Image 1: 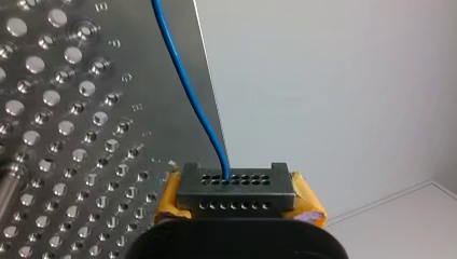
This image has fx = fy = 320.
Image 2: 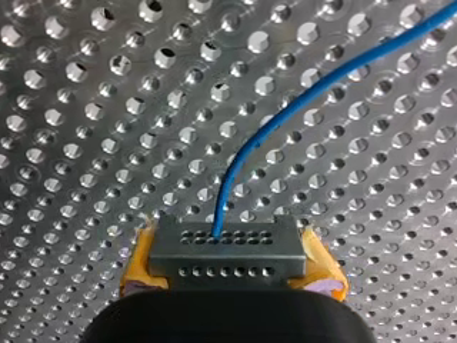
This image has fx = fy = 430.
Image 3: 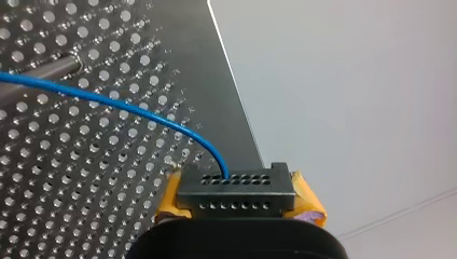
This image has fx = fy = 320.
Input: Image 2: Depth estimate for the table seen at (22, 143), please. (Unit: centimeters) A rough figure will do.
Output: 21 centimetres
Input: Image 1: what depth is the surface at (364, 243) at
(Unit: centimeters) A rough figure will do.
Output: 121 centimetres
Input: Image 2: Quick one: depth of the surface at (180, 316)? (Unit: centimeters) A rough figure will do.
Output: 8 centimetres
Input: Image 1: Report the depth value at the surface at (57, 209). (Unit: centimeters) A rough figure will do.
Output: 22 centimetres
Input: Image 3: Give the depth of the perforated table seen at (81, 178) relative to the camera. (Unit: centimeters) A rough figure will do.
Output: 33 centimetres
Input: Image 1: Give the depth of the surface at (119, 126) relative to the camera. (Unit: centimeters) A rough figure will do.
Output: 21 centimetres
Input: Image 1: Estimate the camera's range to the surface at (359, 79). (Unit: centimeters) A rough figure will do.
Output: 106 centimetres
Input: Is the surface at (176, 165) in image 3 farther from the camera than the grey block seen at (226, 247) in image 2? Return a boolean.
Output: true
